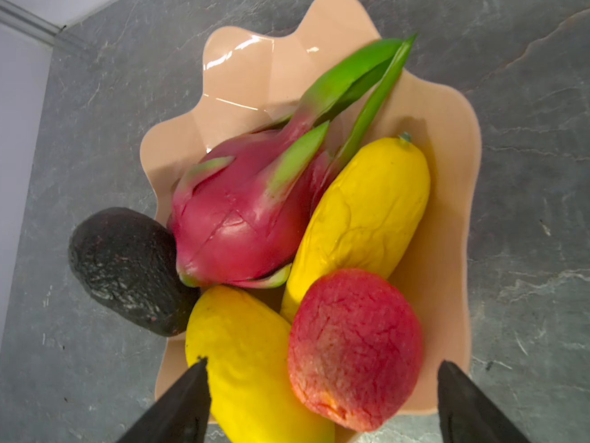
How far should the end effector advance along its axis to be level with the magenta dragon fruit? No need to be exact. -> 8 centimetres along the approach axis.
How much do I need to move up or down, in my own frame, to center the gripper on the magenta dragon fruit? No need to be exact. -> The magenta dragon fruit is 1 centimetre up.
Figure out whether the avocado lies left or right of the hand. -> Left, judging by the image.
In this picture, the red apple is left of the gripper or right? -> Right, no doubt.
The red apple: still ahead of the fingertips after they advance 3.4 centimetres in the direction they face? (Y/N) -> N
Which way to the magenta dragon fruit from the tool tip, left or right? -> Left, no doubt.
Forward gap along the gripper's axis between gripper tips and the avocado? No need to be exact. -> Roughly 9 centimetres.
